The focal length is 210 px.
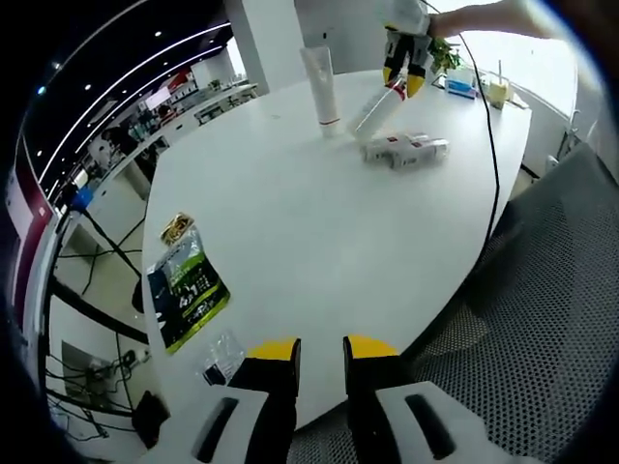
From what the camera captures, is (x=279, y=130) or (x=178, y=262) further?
(x=279, y=130)

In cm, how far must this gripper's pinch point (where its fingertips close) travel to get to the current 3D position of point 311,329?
4.4

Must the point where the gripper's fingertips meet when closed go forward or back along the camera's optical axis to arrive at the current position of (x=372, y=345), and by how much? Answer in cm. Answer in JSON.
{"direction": "back", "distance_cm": 3.1}

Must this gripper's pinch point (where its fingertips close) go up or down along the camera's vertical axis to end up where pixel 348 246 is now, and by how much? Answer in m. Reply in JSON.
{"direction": "up", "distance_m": 0.048}

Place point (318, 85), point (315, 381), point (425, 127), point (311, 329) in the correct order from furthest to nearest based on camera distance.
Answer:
point (425, 127)
point (318, 85)
point (311, 329)
point (315, 381)

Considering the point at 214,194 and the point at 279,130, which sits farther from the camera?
the point at 279,130

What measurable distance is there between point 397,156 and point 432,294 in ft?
0.62

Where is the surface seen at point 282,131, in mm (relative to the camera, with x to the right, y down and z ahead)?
(-86, -267, 425)

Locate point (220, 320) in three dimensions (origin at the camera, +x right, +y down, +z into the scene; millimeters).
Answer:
(-101, 77, 180)

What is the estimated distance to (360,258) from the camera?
0.638 ft

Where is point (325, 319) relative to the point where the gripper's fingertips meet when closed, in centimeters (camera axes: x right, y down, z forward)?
(0.8, 1.3, 4.2)

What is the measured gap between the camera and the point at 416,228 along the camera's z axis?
202mm

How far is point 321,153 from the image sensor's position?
326mm

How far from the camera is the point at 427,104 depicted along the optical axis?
447 millimetres

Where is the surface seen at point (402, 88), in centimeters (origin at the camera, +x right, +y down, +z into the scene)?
(14.5, -27.3, 25.6)

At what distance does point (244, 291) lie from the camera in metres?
0.20

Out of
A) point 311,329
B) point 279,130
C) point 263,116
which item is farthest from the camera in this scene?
point 263,116

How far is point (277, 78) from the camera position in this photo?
1.95 metres

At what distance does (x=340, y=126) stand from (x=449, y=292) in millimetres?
387

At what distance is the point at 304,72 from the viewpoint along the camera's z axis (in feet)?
6.76

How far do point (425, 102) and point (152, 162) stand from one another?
4.16m

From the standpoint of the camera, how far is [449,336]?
135mm

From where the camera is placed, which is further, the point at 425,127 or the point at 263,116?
the point at 263,116

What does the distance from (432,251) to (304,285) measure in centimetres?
13.2

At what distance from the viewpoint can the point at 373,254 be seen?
0.19m

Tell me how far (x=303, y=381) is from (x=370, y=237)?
0.15 m

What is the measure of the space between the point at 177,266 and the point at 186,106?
4672 mm
